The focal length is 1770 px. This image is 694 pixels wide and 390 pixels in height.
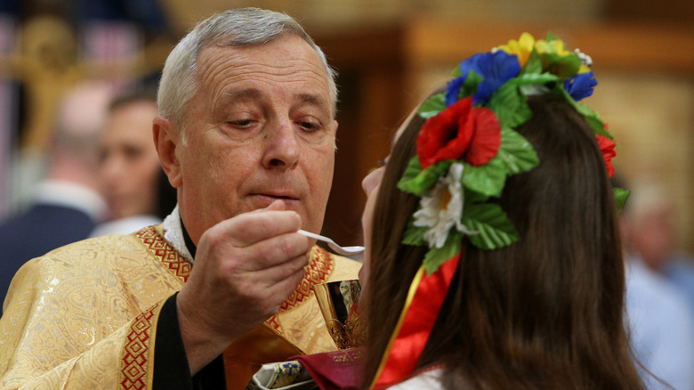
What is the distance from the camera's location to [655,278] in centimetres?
1075

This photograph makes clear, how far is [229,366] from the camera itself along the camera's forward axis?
15.3ft

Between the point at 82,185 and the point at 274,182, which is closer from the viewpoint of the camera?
the point at 274,182

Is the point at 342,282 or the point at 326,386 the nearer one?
the point at 326,386

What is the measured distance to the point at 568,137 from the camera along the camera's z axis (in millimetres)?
3434

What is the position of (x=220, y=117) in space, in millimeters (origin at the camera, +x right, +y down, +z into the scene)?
(-345, -212, 4805)

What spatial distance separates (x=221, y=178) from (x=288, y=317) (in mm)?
523

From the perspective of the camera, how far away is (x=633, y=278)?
8.95 m

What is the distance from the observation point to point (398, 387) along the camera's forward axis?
3281 mm

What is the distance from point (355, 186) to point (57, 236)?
6858 mm

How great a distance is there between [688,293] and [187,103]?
8.20 m

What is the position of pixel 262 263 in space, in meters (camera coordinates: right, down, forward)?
(-0.18, 0.15, 3.79)

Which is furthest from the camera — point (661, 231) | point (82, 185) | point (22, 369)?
point (661, 231)

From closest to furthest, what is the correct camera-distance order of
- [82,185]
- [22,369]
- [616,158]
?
[22,369], [82,185], [616,158]

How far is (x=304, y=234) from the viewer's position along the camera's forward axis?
13.0ft

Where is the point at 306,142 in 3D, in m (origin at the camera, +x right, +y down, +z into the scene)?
(-0.11, -0.14, 4.91)

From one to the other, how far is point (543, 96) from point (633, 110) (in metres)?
11.8

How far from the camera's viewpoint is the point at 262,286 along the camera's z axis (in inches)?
150

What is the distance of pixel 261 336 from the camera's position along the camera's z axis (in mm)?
4730

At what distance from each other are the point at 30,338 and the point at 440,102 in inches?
60.2

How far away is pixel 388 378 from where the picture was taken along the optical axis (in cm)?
340

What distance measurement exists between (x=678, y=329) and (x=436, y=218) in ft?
20.3

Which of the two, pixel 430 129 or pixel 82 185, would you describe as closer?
pixel 430 129
